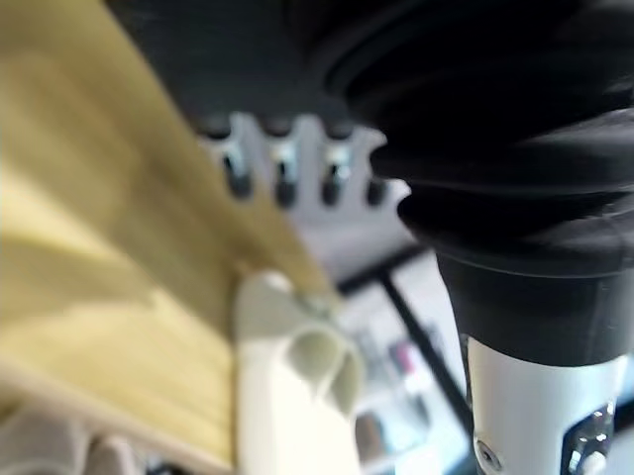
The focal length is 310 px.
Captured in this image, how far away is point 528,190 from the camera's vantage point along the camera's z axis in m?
0.06

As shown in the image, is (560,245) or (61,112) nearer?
(560,245)

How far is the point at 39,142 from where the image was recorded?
0.560ft

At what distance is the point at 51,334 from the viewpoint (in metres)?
0.14

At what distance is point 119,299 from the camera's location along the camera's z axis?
0.18m

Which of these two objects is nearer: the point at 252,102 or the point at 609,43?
the point at 609,43

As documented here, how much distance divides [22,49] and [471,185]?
0.25 m

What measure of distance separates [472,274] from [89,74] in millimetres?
273

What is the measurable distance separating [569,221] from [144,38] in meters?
0.10

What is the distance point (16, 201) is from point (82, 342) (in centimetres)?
7.7

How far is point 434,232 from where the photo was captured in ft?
0.24

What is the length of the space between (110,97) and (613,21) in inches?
10.94

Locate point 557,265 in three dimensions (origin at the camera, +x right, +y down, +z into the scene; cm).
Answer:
(4.6, 0.2, 6.1)

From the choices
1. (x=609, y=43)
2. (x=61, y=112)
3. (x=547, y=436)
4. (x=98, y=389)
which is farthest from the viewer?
(x=61, y=112)

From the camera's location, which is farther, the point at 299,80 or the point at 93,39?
the point at 93,39

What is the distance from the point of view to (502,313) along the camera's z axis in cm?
8.2

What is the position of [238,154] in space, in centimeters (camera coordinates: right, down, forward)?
(-3.5, -4.1, 12.5)

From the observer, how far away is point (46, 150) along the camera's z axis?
0.567 ft

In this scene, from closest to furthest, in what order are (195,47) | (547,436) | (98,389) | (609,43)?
(609,43) < (195,47) < (547,436) < (98,389)

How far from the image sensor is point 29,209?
0.16 meters

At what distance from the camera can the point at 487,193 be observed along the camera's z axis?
0.205 ft

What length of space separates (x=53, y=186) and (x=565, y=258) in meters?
0.23

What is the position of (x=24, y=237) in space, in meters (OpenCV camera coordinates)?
(-0.143, -0.009, 0.148)
